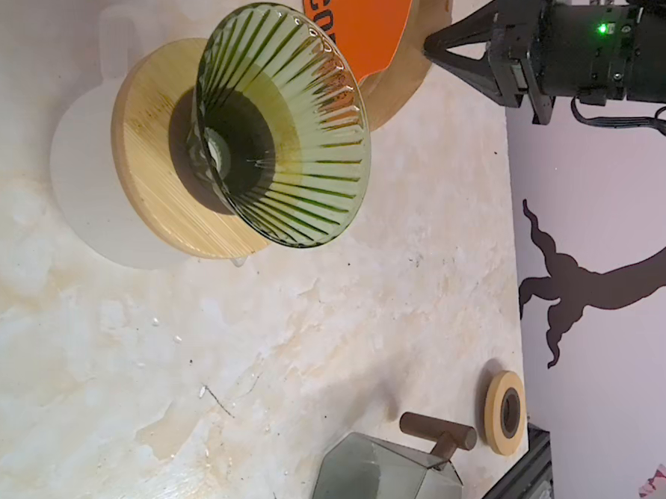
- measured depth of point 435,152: 58 cm
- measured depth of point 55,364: 29 cm
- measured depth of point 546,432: 78 cm
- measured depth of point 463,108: 63 cm
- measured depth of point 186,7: 35 cm
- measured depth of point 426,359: 54 cm
